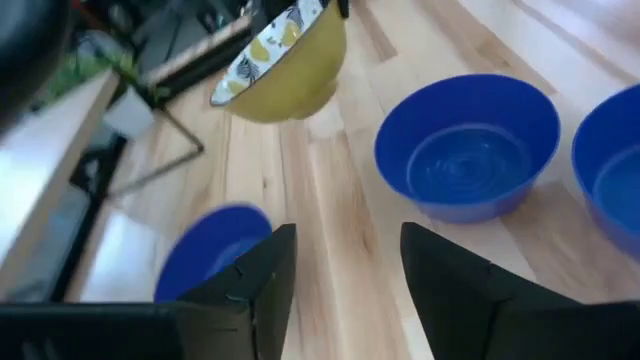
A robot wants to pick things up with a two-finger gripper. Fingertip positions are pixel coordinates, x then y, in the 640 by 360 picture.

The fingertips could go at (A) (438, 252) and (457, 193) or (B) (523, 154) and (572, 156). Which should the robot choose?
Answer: A

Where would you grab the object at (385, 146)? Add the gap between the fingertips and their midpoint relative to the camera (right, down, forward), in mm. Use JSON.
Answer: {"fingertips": [[445, 196], [453, 247]], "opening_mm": 43, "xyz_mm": [93, 27, 237]}

